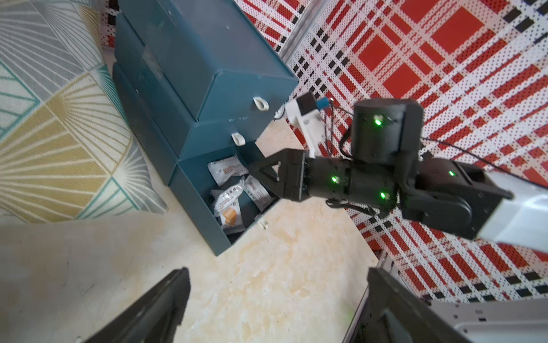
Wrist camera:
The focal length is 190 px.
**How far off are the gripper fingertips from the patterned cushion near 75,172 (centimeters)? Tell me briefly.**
The patterned cushion near 75,172 lies roughly 20.7 centimeters from the fingertips.

